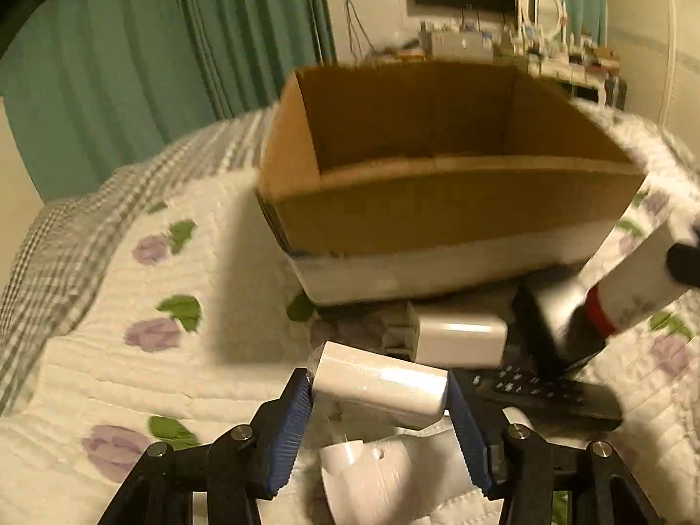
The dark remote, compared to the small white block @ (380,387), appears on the right side in the image.
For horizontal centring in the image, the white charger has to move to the left.
